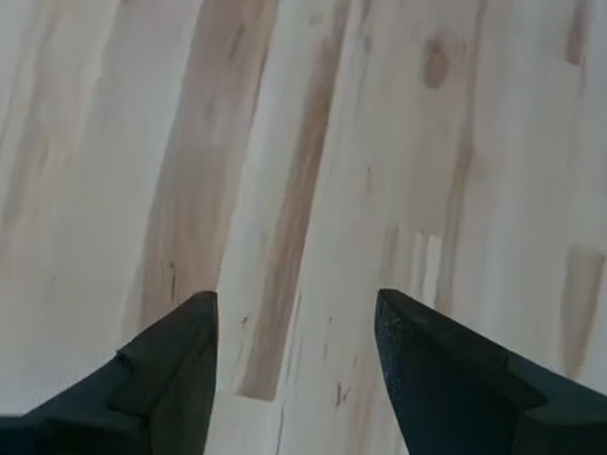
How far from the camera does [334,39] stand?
30.4 cm

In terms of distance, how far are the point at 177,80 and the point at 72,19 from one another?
6.2 centimetres

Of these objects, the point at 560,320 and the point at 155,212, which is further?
the point at 560,320

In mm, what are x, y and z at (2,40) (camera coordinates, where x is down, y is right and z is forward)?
(-96, -154, 239)

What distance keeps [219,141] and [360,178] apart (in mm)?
86

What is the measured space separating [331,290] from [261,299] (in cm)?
4.2

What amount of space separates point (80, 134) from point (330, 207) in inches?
5.61

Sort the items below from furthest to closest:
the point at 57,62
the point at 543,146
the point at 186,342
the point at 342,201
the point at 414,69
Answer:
the point at 543,146
the point at 414,69
the point at 342,201
the point at 57,62
the point at 186,342

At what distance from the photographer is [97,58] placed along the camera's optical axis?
25.5 cm

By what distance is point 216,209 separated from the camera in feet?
0.880

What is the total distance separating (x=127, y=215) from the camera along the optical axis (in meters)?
0.252

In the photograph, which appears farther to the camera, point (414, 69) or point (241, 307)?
point (414, 69)

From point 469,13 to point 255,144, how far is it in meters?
0.178

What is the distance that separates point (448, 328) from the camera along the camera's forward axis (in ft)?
0.288

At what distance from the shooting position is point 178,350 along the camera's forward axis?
0.074 m

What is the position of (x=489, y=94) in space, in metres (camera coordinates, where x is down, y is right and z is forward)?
(-0.088, 0.121, 0.338)

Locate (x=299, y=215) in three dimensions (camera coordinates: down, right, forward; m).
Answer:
(-0.007, -0.003, 0.284)

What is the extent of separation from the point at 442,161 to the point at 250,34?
14.1 centimetres

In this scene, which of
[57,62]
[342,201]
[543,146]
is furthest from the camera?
[543,146]

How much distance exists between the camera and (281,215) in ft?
0.920

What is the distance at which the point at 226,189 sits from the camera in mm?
271

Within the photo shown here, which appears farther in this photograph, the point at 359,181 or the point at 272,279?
the point at 359,181

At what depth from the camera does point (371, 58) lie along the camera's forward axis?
0.311m
